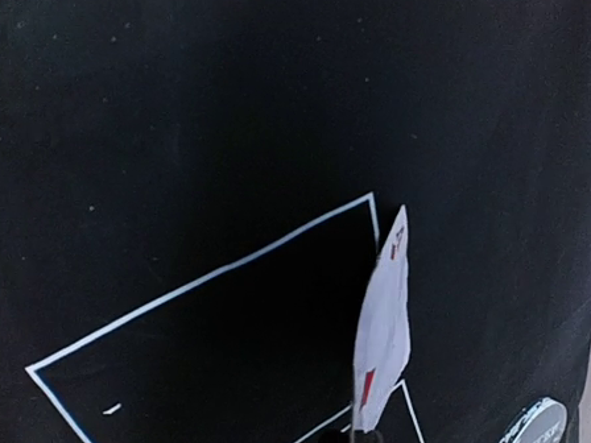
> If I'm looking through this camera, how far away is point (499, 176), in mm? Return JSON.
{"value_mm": 145}
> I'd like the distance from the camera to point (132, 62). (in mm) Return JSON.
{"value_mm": 80}
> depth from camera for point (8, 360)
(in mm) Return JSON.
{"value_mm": 81}
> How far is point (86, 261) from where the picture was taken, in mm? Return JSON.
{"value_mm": 86}
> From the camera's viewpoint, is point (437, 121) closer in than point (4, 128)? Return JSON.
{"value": false}
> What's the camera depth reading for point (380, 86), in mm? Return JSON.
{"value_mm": 109}
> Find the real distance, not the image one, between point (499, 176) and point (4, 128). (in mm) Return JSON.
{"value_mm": 146}
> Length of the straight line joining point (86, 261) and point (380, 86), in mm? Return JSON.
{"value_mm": 81}
